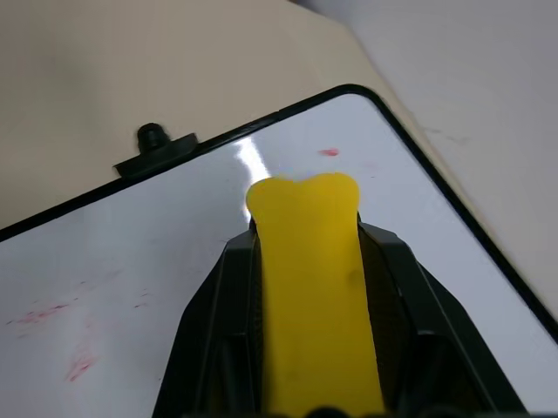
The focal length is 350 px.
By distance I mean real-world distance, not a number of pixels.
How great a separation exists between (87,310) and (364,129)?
11.4 cm

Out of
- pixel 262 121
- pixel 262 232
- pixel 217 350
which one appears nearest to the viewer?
pixel 217 350

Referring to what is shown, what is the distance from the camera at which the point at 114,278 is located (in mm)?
112

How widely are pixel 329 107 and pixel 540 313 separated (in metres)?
0.097

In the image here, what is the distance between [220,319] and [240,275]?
0.040 feet

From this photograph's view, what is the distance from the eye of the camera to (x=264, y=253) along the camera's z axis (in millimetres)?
92

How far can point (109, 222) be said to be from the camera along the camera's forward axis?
0.386ft

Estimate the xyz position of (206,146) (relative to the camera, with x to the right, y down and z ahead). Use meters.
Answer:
(-0.025, -0.023, 0.127)

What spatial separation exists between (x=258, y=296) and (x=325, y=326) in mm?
19

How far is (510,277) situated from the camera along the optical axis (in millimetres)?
106

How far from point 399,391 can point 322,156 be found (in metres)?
0.079

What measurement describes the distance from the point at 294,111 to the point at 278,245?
2.44 inches

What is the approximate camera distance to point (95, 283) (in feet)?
0.366

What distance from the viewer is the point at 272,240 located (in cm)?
9.3

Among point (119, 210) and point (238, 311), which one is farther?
point (119, 210)

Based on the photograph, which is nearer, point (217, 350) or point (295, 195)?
point (217, 350)

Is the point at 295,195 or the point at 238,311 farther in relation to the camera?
the point at 295,195

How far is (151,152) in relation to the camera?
120mm

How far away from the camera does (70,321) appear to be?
10.9cm

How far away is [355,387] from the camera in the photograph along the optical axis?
0.248ft

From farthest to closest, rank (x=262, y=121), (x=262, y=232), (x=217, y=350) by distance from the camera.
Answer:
(x=262, y=121) → (x=262, y=232) → (x=217, y=350)

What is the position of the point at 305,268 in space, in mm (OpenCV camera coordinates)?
(8, 16, 90)

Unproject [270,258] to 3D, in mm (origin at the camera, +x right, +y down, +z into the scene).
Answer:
(-1, 13, 91)
